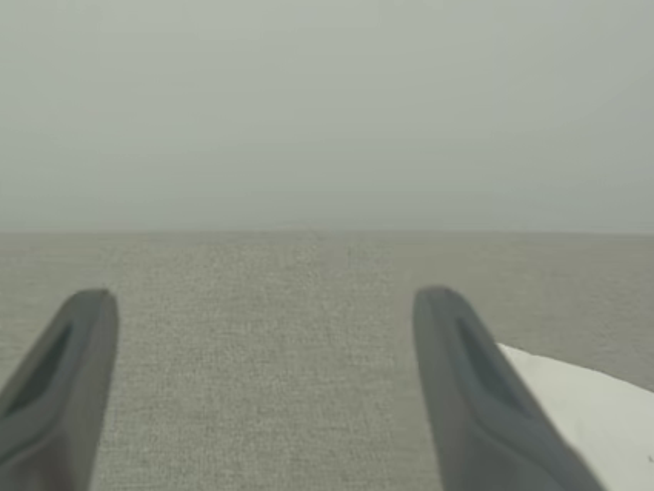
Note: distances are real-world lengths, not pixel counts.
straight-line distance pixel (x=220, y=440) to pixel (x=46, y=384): 22.0 cm
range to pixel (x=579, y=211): 69.0 cm
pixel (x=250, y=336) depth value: 36.3 cm
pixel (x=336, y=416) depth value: 31.5 cm
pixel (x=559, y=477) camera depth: 7.2 cm
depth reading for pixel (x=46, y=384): 8.5 cm
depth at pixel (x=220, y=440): 29.6 cm
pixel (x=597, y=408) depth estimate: 33.2 cm
